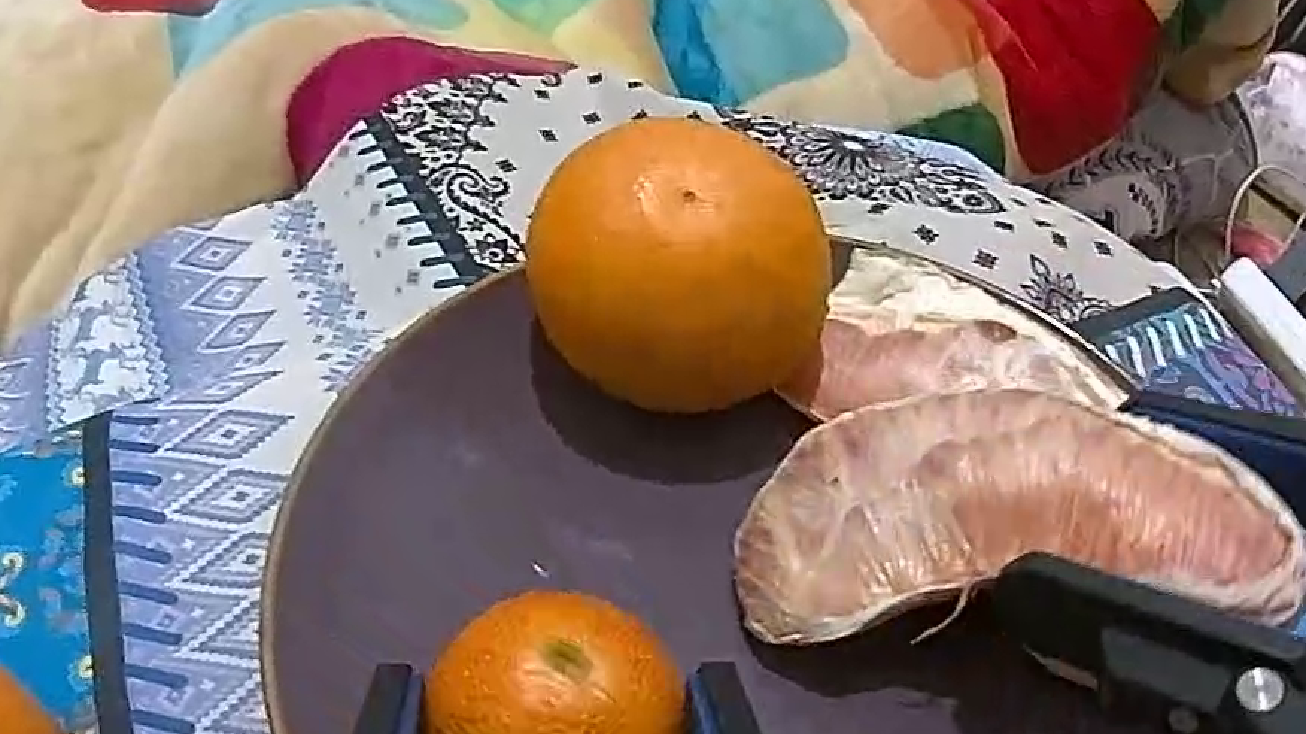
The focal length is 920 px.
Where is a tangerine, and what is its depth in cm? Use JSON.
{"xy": [677, 254], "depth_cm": 16.8}
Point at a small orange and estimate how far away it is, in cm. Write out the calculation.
Position in the image: (553, 706)
Edges: (424, 716), (683, 716)
Size in pixels = 683 - 424 = 259 px
Real size ≈ 3.2 cm
Depth = focal length × real size / size in pixels = 920 × 3.2 / 259 = 11.4 cm
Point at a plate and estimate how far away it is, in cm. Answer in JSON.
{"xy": [462, 476], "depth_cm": 18.1}
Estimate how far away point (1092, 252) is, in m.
0.245
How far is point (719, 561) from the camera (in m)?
0.174
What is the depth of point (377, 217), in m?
0.308
